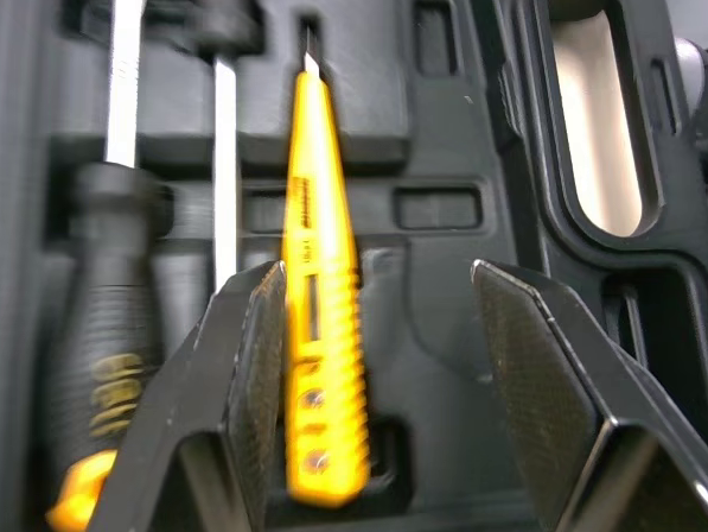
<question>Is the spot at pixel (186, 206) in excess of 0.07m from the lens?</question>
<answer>Yes.</answer>
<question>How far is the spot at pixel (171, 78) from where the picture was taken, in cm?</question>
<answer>12.9cm.</answer>
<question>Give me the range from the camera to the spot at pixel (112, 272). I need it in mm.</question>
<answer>116mm.</answer>
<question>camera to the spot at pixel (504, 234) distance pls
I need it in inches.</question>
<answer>5.4in.</answer>
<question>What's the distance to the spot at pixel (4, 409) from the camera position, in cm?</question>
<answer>10.6cm.</answer>
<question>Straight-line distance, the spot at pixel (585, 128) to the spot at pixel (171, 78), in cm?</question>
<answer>12.7cm.</answer>
